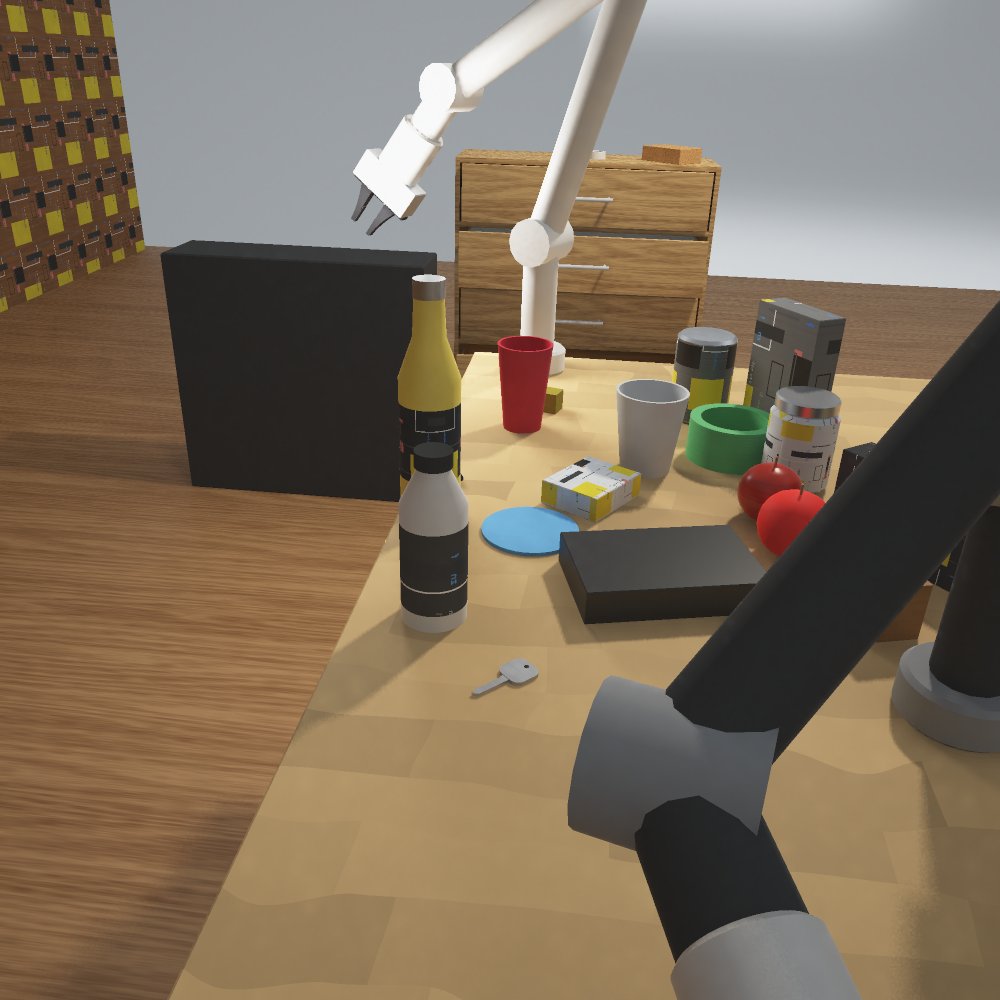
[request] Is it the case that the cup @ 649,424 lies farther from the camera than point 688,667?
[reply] Yes
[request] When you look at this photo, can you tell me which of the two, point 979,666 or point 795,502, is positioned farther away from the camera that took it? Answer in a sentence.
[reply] The more distant is point 795,502.
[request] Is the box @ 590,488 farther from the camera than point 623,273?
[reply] No
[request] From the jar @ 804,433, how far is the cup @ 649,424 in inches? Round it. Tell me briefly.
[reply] Estimated: 6 in.
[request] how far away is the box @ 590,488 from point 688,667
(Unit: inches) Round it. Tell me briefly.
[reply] Straight line: 21 in.
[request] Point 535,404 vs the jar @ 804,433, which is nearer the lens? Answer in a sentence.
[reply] That's the jar @ 804,433.
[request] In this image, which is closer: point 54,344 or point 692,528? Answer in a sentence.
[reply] Point 692,528 is nearer.
